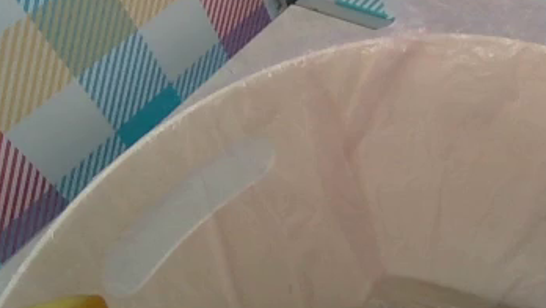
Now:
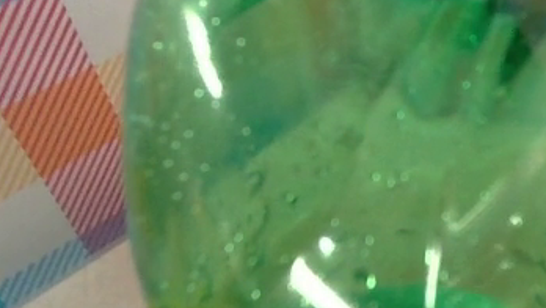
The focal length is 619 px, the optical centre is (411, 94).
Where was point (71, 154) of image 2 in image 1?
out of view
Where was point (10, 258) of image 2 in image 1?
out of view
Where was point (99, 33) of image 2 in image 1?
out of view
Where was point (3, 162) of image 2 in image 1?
out of view
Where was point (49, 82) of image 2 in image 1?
out of view
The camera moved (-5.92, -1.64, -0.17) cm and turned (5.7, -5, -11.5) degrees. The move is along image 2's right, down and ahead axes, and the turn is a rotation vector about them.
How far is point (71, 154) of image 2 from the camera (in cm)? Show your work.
In image 1: out of view, so can't triangulate
Estimated depth ≈ 60.7 cm
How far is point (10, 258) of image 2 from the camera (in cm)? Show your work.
In image 1: out of view, so can't triangulate
Estimated depth ≈ 60.7 cm
